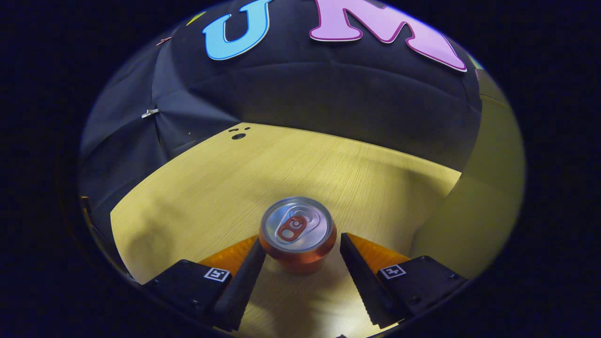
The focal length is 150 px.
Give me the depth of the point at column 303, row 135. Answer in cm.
approx. 48.2 centimeters
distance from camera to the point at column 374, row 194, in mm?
approx. 261 millimeters
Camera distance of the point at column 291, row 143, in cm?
approx. 44.2 centimeters
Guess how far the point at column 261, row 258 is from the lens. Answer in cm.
approx. 11.6 centimeters
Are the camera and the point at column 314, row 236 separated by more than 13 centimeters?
no
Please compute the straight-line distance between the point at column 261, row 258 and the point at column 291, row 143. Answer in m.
approx. 0.377 meters
